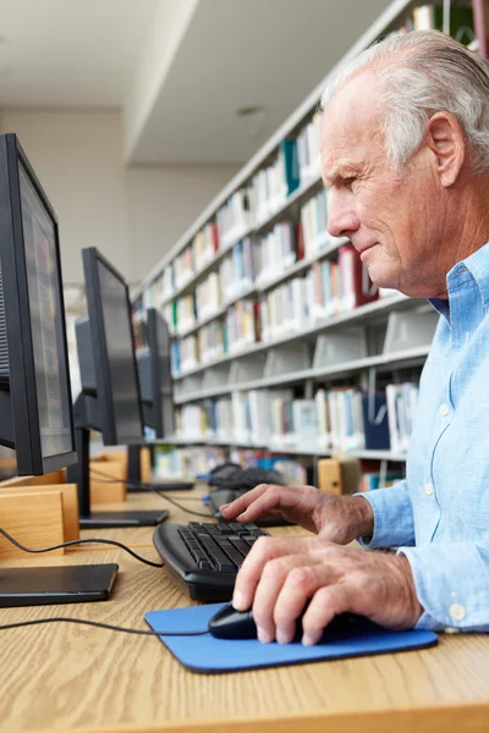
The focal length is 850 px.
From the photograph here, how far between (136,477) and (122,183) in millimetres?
5827

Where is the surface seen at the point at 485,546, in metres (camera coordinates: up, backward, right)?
(-0.15, -0.71, 0.20)

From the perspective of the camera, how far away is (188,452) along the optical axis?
6504 millimetres

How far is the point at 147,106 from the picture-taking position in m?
6.71

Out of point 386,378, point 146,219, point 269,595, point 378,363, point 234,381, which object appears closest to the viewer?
point 269,595

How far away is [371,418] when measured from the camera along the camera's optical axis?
328 cm

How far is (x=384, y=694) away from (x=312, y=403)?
3.61 meters

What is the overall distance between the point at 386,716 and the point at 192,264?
241 inches

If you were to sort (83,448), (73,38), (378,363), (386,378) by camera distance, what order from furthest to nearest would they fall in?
(73,38) > (386,378) > (378,363) > (83,448)

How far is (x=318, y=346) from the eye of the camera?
382 centimetres

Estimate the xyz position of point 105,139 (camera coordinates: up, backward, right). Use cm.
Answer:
(216, -810, -132)

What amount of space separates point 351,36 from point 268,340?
2267 millimetres

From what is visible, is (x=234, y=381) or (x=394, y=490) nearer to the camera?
(x=394, y=490)

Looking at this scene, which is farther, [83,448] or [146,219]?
[146,219]

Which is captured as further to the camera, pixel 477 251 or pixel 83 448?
pixel 83 448

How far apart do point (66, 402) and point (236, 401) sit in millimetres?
4099

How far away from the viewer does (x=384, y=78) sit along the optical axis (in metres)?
1.08

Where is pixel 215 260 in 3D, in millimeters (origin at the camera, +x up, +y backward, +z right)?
(725, -5824, -197)

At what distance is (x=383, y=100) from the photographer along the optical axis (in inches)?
42.7

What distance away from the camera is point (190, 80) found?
243 inches

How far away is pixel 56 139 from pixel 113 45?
4.46ft

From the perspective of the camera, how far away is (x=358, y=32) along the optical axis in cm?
545

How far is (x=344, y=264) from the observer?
341 centimetres
